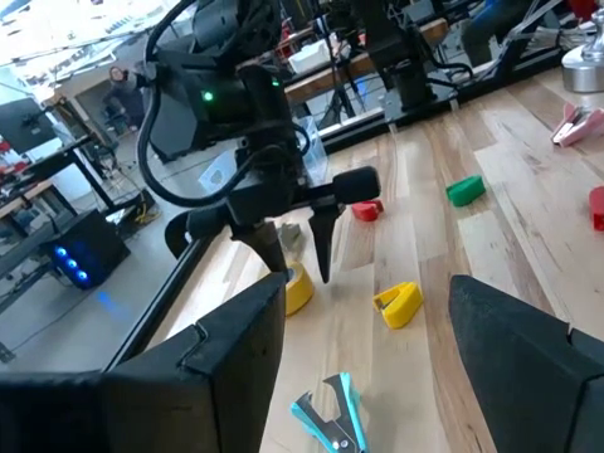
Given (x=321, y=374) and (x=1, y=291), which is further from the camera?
(x=1, y=291)

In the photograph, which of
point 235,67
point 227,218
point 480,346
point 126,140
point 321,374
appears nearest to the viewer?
point 480,346

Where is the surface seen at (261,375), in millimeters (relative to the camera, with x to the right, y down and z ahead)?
(-8, 30, 82)

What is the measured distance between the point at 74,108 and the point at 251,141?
16.495 feet

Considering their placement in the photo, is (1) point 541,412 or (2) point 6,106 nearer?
(1) point 541,412

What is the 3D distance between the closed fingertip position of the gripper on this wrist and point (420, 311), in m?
0.233

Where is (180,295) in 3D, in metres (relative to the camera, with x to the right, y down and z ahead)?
(-0.158, 0.090, 0.549)

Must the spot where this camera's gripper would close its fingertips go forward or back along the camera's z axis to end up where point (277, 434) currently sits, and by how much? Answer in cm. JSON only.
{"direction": "forward", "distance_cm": 18.1}

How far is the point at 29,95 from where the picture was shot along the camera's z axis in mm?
4105

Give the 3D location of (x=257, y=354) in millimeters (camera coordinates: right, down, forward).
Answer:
(-8, 24, 79)

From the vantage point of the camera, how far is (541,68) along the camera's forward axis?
0.626m

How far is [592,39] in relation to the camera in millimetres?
514

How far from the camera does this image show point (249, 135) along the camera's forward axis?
1.180ft

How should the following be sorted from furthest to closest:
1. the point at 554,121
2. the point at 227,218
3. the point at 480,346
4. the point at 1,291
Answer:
the point at 1,291 > the point at 554,121 > the point at 227,218 > the point at 480,346

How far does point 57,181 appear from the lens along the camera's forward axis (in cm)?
389.4

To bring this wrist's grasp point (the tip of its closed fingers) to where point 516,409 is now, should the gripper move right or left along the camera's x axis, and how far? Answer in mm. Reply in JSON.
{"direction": "right", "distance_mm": 21}

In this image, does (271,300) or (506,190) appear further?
(506,190)

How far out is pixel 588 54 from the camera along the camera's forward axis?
19.94 inches

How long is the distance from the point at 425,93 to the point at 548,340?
2.252ft

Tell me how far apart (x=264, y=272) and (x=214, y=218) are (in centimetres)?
12.9

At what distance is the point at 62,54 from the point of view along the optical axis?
458.9cm

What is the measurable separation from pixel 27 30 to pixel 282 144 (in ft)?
17.618

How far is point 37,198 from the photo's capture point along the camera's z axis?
3.674 metres

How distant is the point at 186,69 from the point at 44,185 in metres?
3.921

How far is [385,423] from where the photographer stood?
0.840 feet

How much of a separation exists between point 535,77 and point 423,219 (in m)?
0.386

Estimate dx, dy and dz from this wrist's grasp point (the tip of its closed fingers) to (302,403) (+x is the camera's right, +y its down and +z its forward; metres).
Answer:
(-0.018, 0.099, 0.165)
